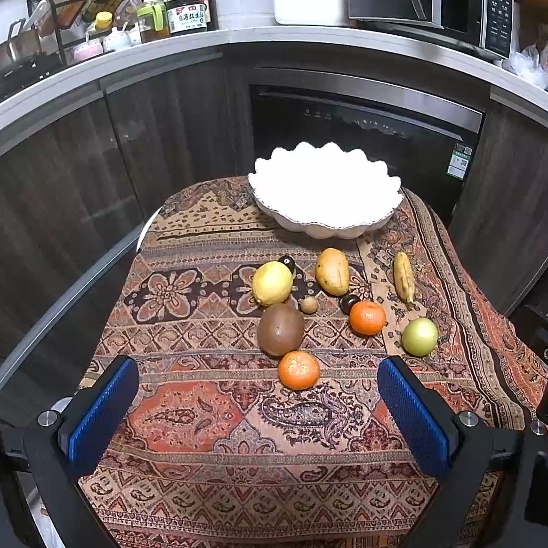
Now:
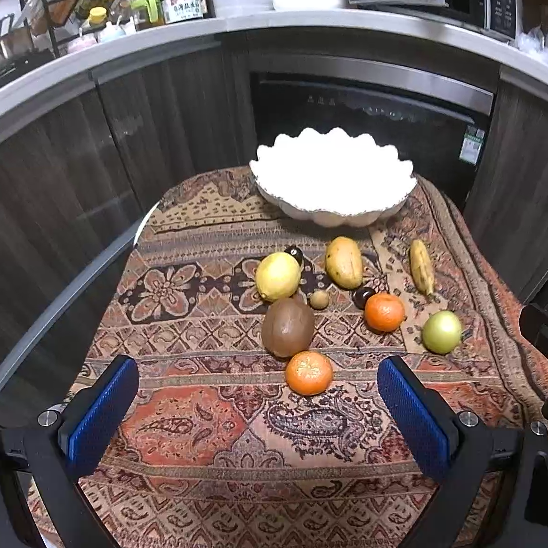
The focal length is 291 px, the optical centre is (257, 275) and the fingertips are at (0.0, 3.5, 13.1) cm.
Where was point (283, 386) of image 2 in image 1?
[276, 382]
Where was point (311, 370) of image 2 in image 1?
[301, 368]
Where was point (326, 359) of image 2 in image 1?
[314, 359]
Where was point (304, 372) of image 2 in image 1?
[294, 369]
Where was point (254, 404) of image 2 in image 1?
[250, 397]
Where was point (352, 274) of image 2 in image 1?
[340, 282]
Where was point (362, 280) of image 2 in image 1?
[348, 288]
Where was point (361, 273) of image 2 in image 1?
[347, 282]
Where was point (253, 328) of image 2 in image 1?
[249, 330]
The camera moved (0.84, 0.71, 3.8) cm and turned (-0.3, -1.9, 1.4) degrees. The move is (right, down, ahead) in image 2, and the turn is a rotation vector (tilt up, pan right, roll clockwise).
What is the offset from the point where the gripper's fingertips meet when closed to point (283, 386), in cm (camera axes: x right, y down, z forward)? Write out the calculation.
Same point in image 1: (276, 382)
Lens distortion: small
Corrected for the turn = (276, 382) rotated by (0.3, 1.9, -1.4) degrees = (288, 380)
Disparity in y = 380 - 386 = -6 px, too small to triangulate
Depth by eye: about 28.7 cm
Right of the camera: about 2.7 cm
Down from the camera: about 11.6 cm
From the fingertips = (right, down, depth) - fingertips = (2.7, 11.6, 28.7) - (0.0, 3.5, 13.1) = (2.7, 8.1, 15.6) cm
Between the fingers? no
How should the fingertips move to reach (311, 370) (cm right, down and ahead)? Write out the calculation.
Same point in image 1: (301, 368)
Lens distortion: small
Corrected for the turn = (301, 368) rotated by (0.3, 1.9, -1.4) degrees = (313, 366)
Disparity in y = 366 - 370 = -4 px, too small to triangulate
Depth by eye: about 26.4 cm
Right of the camera: about 5.2 cm
Down from the camera: about 9.1 cm
From the fingertips = (right, down, depth) - fingertips = (5.2, 9.1, 26.4) - (0.0, 3.5, 13.1) = (5.2, 5.6, 13.3) cm
Between the fingers? no
